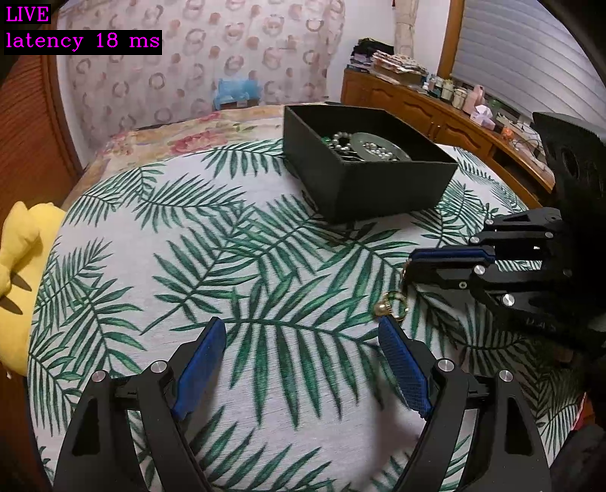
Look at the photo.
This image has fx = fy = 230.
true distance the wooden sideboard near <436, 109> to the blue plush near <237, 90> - 146 cm.
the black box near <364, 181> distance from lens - 15 cm.
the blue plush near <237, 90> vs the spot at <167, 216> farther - The blue plush near <237, 90>.
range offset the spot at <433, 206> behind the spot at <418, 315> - 7 cm.
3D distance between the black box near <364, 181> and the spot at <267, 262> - 8 cm.
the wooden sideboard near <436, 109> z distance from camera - 103 cm.
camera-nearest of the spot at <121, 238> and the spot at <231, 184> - The spot at <121, 238>.
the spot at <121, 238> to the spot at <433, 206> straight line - 29 cm.
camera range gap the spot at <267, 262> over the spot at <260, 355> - 4 cm.
